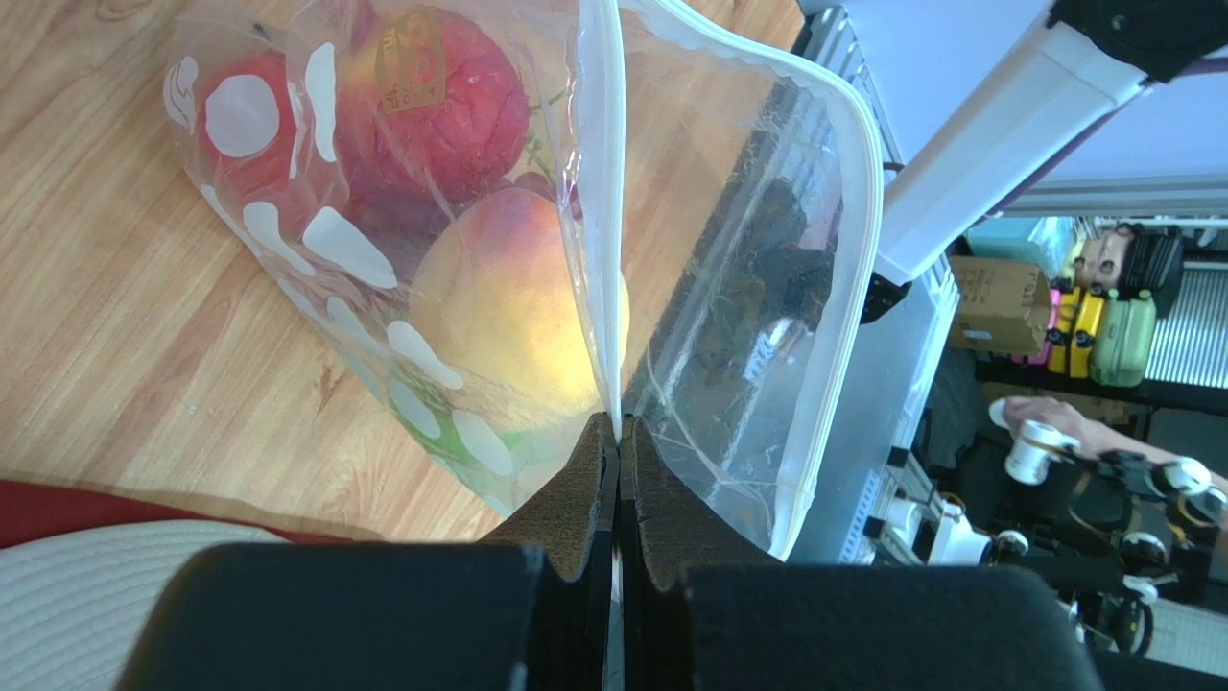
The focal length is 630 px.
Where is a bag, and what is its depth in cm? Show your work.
Position in the image: (1127, 329)
Endpoints: (1114, 385), (1133, 299)
Apparent span = sqrt((1133 - 1114)^2 + (385 - 299)^2) = 88 px
Physical span ≈ 49.4 cm
Depth = focal length * physical span / apparent span = 630 * 49.4 / 88 = 353.7 cm
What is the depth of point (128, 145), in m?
0.251
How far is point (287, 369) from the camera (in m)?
0.307
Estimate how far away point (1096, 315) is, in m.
3.519
